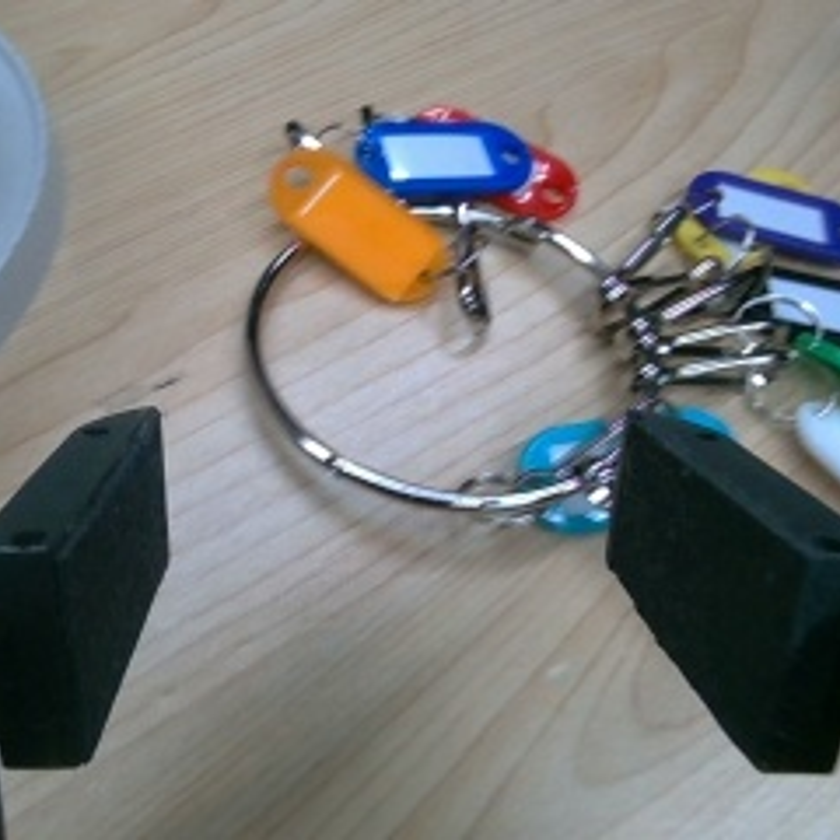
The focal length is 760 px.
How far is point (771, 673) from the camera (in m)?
0.07
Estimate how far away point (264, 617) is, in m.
0.14
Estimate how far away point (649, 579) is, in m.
0.09
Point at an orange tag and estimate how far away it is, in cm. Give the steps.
Pixel: (341, 215)
Edges: (277, 165), (434, 283)
Size in pixels = sqrt((434 - 277)^2 + (283 - 165)^2) = 196 px
Real size ≈ 4.7 cm
Distance from the camera = focal length * real size / size in pixels = 760 * 4.7 / 196 = 18.2 cm
